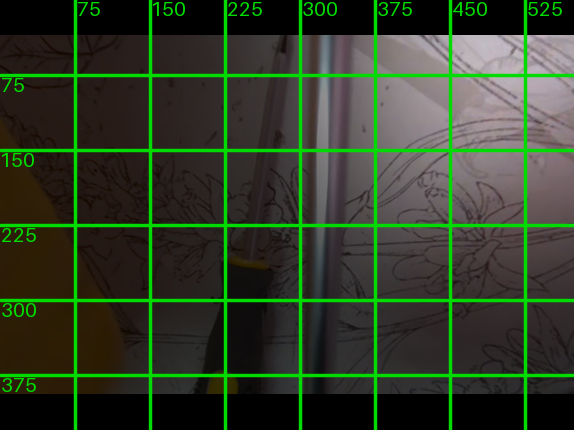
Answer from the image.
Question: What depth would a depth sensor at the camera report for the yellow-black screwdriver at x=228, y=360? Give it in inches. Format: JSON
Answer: {"answer_in": 5.5}

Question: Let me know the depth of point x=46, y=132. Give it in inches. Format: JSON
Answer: {"answer_in": 6.8}

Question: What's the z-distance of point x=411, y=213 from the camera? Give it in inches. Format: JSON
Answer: {"answer_in": 5.8}

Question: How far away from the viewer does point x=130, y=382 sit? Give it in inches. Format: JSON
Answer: {"answer_in": 6.5}

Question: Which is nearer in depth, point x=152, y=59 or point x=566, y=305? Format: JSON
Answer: {"answer": "point x=566, y=305"}

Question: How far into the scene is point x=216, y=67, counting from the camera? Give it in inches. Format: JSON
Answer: {"answer_in": 6.3}

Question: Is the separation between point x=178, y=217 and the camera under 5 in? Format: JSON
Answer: {"answer": false}

